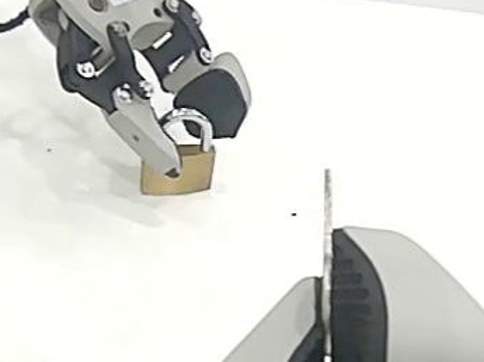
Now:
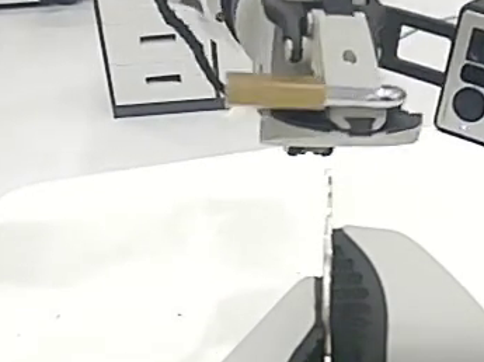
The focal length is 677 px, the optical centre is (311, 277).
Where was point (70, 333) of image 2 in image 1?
out of view
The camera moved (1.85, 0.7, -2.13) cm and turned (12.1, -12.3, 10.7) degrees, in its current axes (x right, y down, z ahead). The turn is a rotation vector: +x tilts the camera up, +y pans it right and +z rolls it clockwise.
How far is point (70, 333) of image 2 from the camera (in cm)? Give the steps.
In image 1: out of view, so can't triangulate
Estimated depth ~ 46.8 cm
